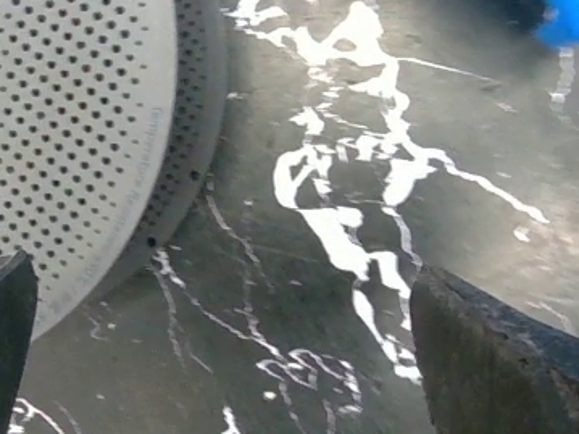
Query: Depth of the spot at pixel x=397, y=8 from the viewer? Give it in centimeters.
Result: 23.8 cm
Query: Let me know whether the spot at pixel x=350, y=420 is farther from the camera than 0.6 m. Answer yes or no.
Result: no
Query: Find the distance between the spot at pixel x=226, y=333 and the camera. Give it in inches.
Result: 10.3 in
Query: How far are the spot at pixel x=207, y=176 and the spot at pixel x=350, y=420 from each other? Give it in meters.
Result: 0.103 m
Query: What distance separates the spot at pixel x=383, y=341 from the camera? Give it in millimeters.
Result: 256 mm
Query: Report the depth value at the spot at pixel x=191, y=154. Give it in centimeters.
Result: 25.1 cm
